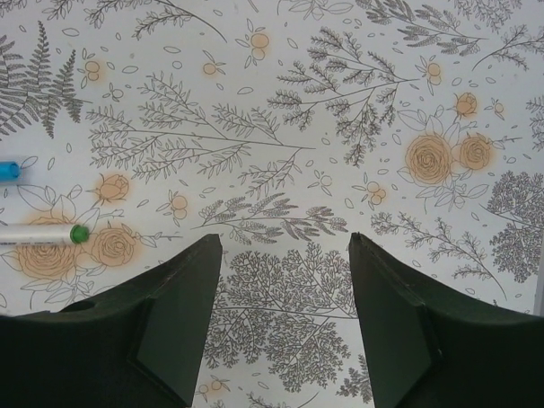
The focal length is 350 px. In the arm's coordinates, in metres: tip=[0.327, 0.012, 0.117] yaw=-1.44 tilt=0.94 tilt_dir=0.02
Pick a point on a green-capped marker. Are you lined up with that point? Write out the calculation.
Green-capped marker: pixel (78, 233)
Spot straight below the gripper: (263, 231)
Gap right in the image: about -0.121 m
Gap up in the image: about -0.002 m
Image right, in the arm's axes = (cos(yaw), sin(yaw)) = (cos(-1.44), sin(-1.44)) = (0.130, -0.991)
Image up, in the arm's axes = (-sin(yaw), cos(yaw)) = (0.991, 0.130)
Move = gap right * image right + gap up * image up = -0.121 * (0.130, -0.991) + (-0.002) * (0.991, 0.130) = (-0.018, 0.120) m
Goal = tip + move = (0.327, 0.012) + (-0.018, 0.120) = (0.309, 0.132) m
Length of the move = sqrt((-0.018)^2 + 0.120^2) = 0.121 m
Lined up (within 0.02 m)? 0.121 >= 0.02, so no
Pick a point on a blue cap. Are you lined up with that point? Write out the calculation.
Blue cap: pixel (9, 169)
Spot straight below the gripper: (263, 231)
Gap right in the image: about -0.161 m
Gap up in the image: about 0.038 m
Image right, in the arm's axes = (cos(yaw), sin(yaw)) = (cos(-1.44), sin(-1.44)) = (0.130, -0.991)
Image up, in the arm's axes = (-sin(yaw), cos(yaw)) = (0.991, 0.130)
Move = gap right * image right + gap up * image up = -0.161 * (0.130, -0.991) + 0.038 * (0.991, 0.130) = (0.017, 0.164) m
Goal = tip + move = (0.327, 0.012) + (0.017, 0.164) = (0.344, 0.176) m
Length of the move = sqrt(0.017^2 + 0.164^2) = 0.165 m
Lined up (within 0.02 m)? 0.165 >= 0.02, so no
